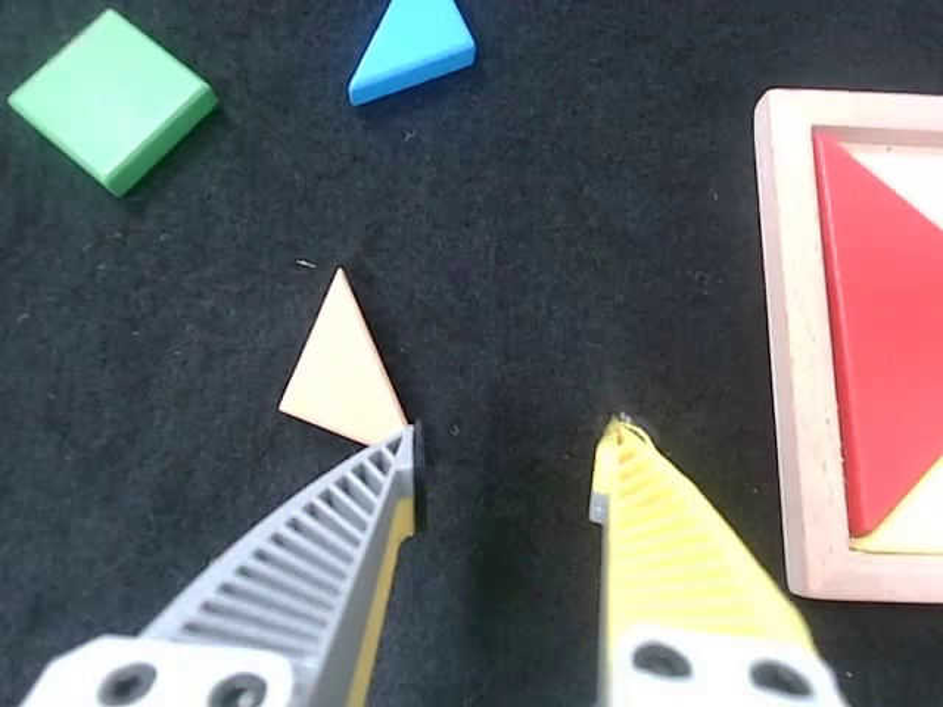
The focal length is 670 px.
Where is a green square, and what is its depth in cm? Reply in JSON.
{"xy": [112, 99], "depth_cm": 16.1}
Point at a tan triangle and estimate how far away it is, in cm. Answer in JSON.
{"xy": [339, 391], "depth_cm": 14.6}
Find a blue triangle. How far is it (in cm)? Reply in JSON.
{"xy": [420, 43], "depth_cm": 16.9}
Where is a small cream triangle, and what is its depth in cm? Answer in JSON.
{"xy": [911, 530], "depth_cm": 14.4}
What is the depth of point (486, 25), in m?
0.18
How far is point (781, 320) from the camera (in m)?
0.15
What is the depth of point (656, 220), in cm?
16.4
